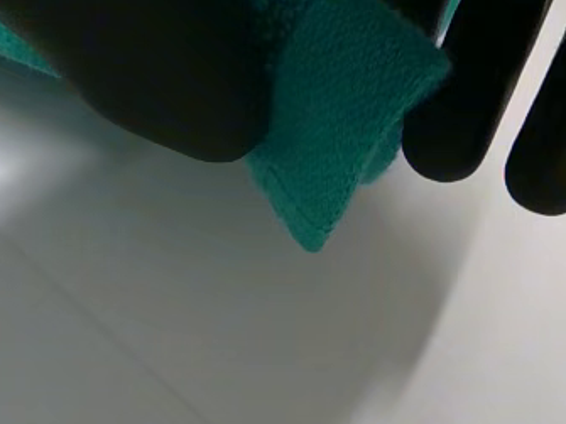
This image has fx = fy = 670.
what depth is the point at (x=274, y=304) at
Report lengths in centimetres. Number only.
16.3

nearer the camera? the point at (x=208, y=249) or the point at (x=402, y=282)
point at (x=208, y=249)

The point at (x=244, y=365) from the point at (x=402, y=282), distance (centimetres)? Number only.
5.9

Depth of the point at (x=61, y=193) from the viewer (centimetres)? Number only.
15.4

